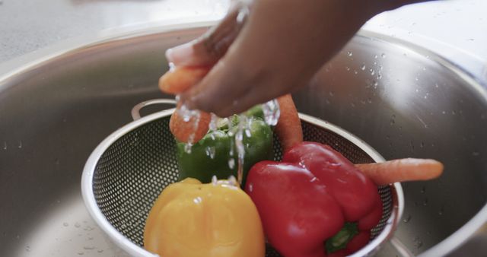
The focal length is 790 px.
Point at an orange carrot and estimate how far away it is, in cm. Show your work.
Position in the image: (402, 170)
Edge pixels: (358, 169), (442, 168)
Apparent size = sqrt((442 - 358)^2 + (169 - 168)^2) = 84 px
Actual size ≈ 6.2 cm
Depth = focal length * actual size / apparent size = 790 * 6.2 / 84 = 58.3 cm
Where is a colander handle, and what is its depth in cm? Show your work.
Position in the image: (148, 103)
Edge pixels: (131, 112), (173, 99)
Apparent size = sqrt((173 - 131)^2 + (112 - 99)^2) = 44 px
Actual size ≈ 4.0 cm
Depth = focal length * actual size / apparent size = 790 * 4.0 / 44 = 71.8 cm
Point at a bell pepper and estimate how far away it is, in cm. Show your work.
Position in the image: (225, 149)
Edge pixels: (179, 171), (271, 129)
Apparent size = sqrt((271 - 179)^2 + (171 - 129)^2) = 101 px
Actual size ≈ 8.2 cm
Depth = focal length * actual size / apparent size = 790 * 8.2 / 101 = 64.1 cm
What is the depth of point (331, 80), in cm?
73.8
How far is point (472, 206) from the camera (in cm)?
63.0
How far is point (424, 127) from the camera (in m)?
0.683
